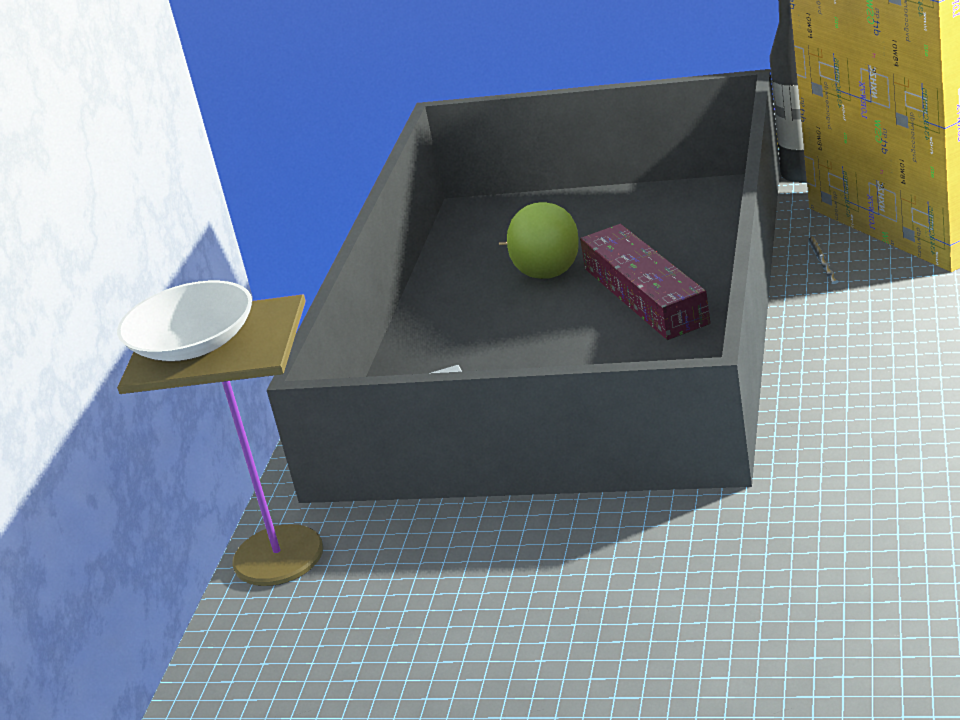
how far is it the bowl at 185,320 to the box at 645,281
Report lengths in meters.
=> 0.5 m
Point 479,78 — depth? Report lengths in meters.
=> 4.6 m
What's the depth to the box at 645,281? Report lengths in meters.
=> 1.7 m
